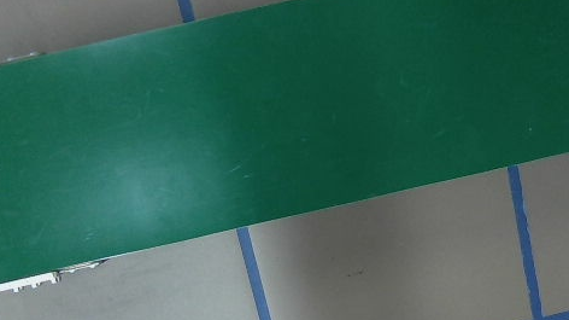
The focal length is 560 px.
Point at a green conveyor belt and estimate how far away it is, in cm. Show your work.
Position in the image: (162, 137)
Edges: (290, 2), (336, 205)
Size in pixels = √((336 − 290)² + (205 − 2)²) = 208 px
Physical size ≈ 14.7 cm
Distance from the camera = focal length × physical size / size in pixels = 560 × 14.7 / 208 = 39.6 cm
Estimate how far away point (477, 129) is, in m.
0.410
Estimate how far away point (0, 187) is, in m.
0.400
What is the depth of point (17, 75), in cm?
38.9
